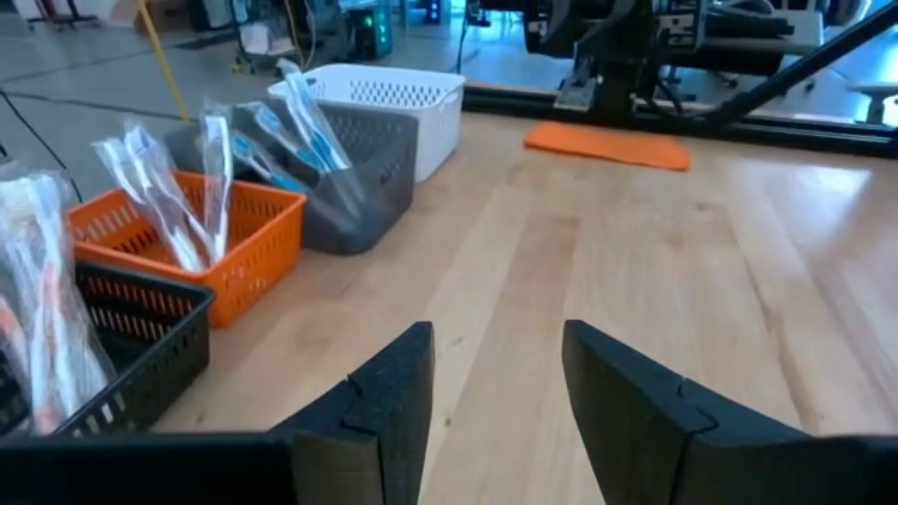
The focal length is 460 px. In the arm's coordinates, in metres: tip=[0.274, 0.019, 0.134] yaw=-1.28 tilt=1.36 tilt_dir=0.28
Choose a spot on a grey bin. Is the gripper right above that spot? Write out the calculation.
Grey bin: at (359, 197)
Where the gripper would land: below the image
Error right in the image ≈ -0.080 m
Error up in the image ≈ 0.243 m
Image right, in the arm's axes = (cos(yaw), sin(yaw)) = (cos(-1.28), sin(-1.28)) = (0.287, -0.958)
Image up, in the arm's axes = (-sin(yaw), cos(yaw)) = (0.958, 0.287)
Move = error right · image right + error up · image up = -0.080 · (0.287, -0.958) + 0.243 · (0.958, 0.287) = (0.210, 0.146) m
Goal = tip + move = (0.274, 0.019) + (0.210, 0.146) = (0.484, 0.165) m
Length of the move = √(0.210² + 0.146²) = 0.256 m
Lined up (within 0.02 m)? 0.256 ≥ 0.02, so no
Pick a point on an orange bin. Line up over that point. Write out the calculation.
Orange bin: at (117, 239)
Where the gripper would land: below the image
Error right in the image ≈ -0.273 m
Error up in the image ≈ 0.229 m
Image right, in the arm's axes = (cos(yaw), sin(yaw)) = (cos(-1.28), sin(-1.28)) = (0.287, -0.958)
Image up, in the arm's axes = (-sin(yaw), cos(yaw)) = (0.958, 0.287)
Move = error right · image right + error up · image up = -0.273 · (0.287, -0.958) + 0.229 · (0.958, 0.287) = (0.141, 0.327) m
Goal = tip + move = (0.274, 0.019) + (0.141, 0.327) = (0.415, 0.346) m
Length of the move = √(0.141² + 0.327²) = 0.356 m
Lined up before moving (within 0.02 m)? 0.356 ≥ 0.02, so no
